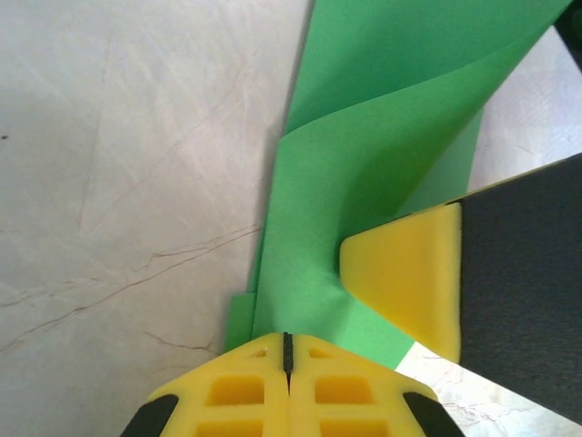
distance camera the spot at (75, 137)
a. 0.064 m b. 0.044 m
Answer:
a
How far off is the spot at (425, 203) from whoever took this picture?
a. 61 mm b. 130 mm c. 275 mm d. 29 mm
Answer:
b
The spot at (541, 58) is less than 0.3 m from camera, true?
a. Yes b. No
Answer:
a
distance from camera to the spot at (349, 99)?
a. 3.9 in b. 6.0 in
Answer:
a
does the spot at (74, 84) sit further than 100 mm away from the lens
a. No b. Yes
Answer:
a
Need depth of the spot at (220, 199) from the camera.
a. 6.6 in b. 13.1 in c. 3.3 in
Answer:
c
